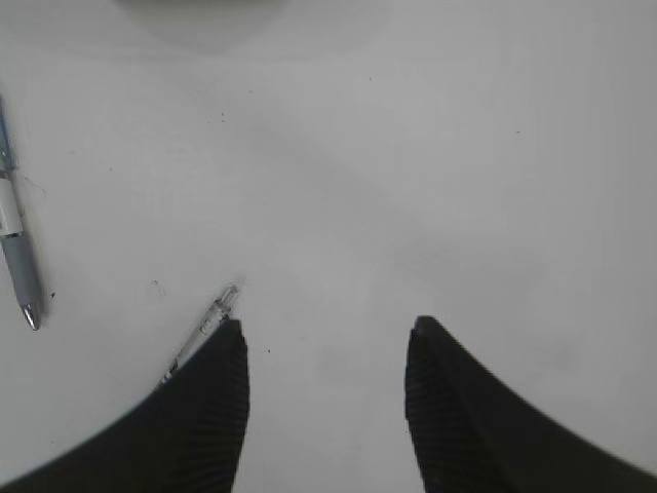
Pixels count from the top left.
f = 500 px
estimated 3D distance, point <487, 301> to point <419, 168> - 0.099 metres
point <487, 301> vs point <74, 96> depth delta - 0.049 metres
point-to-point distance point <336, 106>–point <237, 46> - 0.066 metres
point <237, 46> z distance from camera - 0.291 metres
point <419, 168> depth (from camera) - 0.315 metres
